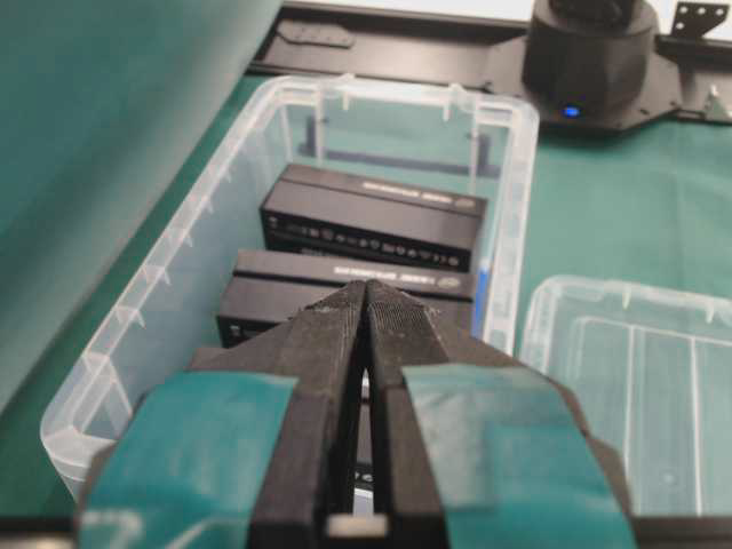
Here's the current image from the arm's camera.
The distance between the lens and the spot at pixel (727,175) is 697 millimeters.
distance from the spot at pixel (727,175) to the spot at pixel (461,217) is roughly 373 millimeters
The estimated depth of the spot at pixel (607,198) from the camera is 675 millimeters.
